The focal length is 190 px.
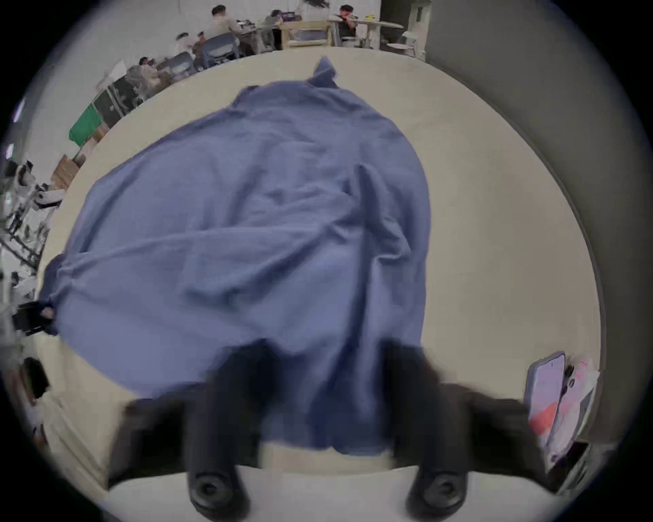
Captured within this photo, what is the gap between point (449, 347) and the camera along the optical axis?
0.363 ft

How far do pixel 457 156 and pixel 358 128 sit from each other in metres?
0.14

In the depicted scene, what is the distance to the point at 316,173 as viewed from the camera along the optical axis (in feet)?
0.69

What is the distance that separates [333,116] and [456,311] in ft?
0.97

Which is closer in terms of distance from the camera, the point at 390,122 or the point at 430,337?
the point at 430,337

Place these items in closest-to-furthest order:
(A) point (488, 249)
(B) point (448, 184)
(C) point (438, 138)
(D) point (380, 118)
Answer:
(A) point (488, 249), (B) point (448, 184), (C) point (438, 138), (D) point (380, 118)

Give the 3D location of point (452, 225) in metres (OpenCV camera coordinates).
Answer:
(0.108, -0.031, 0.142)

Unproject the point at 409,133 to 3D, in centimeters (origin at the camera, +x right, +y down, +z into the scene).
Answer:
(10.4, -16.0, 19.2)

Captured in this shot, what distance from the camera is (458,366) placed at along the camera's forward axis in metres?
0.10

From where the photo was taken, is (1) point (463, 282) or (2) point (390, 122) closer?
(1) point (463, 282)

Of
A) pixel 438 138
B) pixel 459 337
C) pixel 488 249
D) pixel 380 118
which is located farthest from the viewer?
pixel 380 118

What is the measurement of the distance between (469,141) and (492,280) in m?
0.22

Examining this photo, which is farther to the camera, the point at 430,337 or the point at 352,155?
the point at 352,155

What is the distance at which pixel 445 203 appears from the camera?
0.495 feet

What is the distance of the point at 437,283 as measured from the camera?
12.9 cm

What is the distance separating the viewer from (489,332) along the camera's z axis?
0.360ft

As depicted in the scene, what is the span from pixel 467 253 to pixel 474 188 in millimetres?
88

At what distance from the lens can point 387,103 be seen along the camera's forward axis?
0.23 m

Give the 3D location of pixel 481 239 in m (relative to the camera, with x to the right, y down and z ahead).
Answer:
(0.140, -0.020, 0.137)

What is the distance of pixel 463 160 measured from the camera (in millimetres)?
176

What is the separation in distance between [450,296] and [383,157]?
186 mm

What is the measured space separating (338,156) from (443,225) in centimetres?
15.2

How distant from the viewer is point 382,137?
9.13 inches
